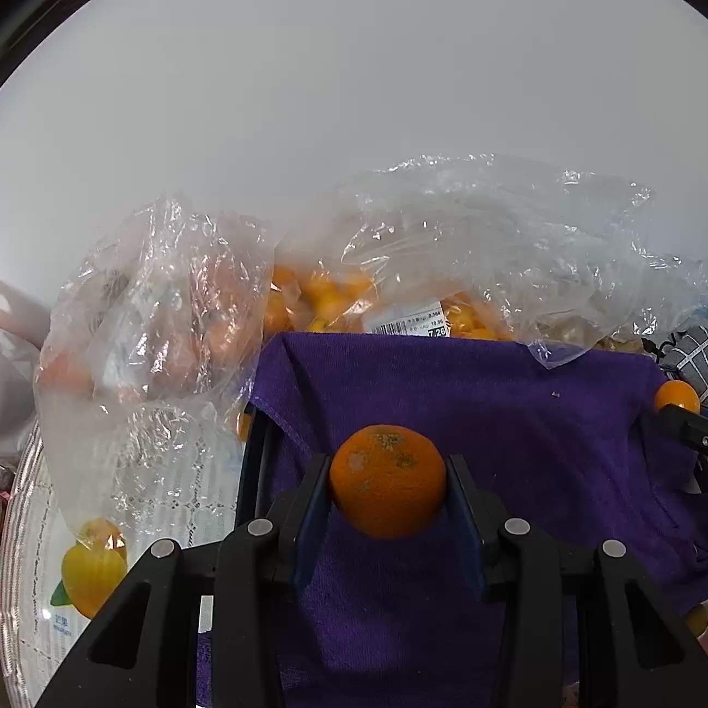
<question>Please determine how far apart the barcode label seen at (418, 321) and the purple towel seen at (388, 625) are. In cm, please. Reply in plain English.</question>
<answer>Straight line: 18.4 cm.</answer>
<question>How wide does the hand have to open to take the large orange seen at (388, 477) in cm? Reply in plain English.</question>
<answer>3.7 cm wide.</answer>
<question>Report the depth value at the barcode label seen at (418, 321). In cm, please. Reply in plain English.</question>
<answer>The barcode label seen at (418, 321) sits about 22.5 cm away.</answer>
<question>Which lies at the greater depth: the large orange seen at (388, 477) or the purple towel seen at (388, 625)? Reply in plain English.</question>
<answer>The purple towel is the farther one.</answer>
